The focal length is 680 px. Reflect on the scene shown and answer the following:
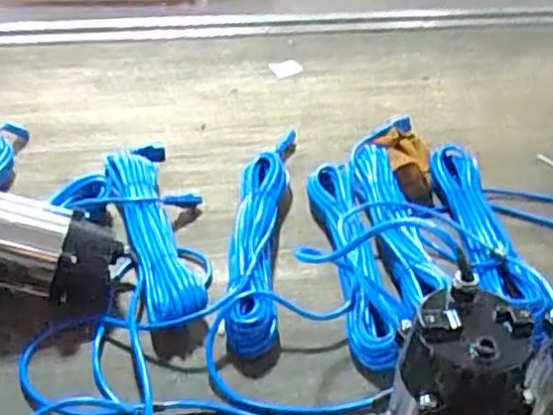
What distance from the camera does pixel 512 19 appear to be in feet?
5.103

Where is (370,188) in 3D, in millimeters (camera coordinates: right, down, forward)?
(141, -29, 1024)

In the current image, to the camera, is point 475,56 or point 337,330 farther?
point 475,56

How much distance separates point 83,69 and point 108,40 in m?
0.189

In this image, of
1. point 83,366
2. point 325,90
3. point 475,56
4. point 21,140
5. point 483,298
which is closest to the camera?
point 483,298

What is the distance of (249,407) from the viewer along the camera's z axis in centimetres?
73.1

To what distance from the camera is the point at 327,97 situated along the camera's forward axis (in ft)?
4.144

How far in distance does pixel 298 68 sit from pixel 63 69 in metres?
0.480

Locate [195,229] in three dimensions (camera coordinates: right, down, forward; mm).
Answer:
(-119, 33, 986)

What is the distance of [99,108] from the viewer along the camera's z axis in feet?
4.034

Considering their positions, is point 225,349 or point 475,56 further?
point 475,56

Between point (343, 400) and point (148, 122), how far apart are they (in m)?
0.672

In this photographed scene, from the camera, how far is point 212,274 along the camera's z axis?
0.870 meters

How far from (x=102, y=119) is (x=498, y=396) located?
910mm

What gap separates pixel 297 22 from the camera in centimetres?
154.3

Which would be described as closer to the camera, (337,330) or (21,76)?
(337,330)

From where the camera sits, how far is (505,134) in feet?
3.961

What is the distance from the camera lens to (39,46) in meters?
1.455

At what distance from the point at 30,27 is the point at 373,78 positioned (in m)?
0.791

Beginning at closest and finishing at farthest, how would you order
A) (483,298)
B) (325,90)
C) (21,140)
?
(483,298)
(21,140)
(325,90)

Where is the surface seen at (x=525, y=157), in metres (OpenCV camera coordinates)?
(0.423, -0.085, 1.167)

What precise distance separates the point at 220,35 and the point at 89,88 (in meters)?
0.344

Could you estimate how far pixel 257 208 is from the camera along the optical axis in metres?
0.946
